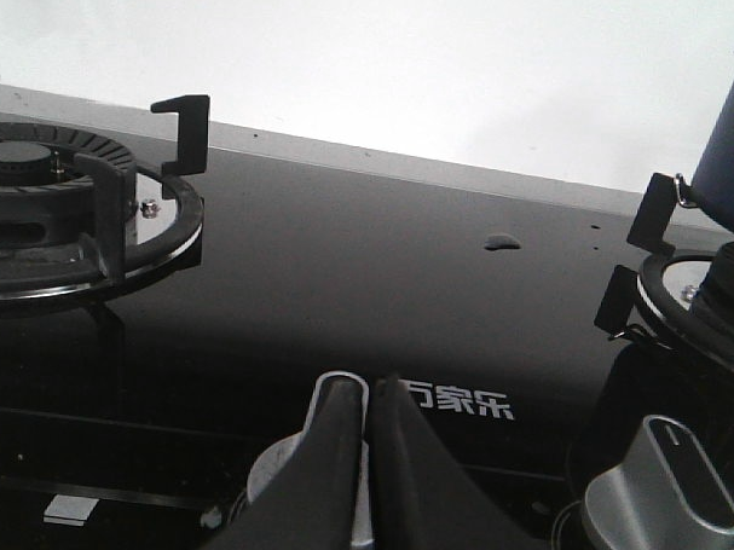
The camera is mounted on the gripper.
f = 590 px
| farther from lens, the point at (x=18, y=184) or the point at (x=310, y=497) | the point at (x=18, y=184) |
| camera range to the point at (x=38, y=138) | 32cm |
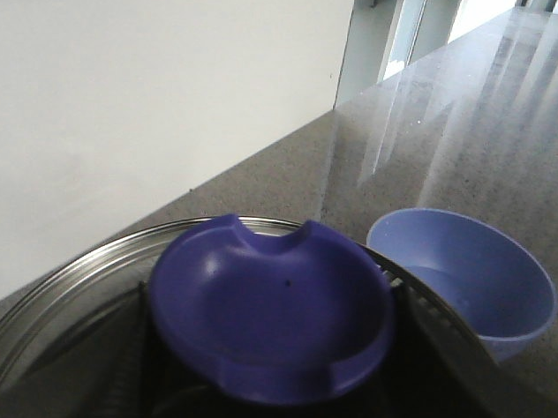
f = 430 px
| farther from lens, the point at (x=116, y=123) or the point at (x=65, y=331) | the point at (x=116, y=123) |
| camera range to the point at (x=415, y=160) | 62cm |
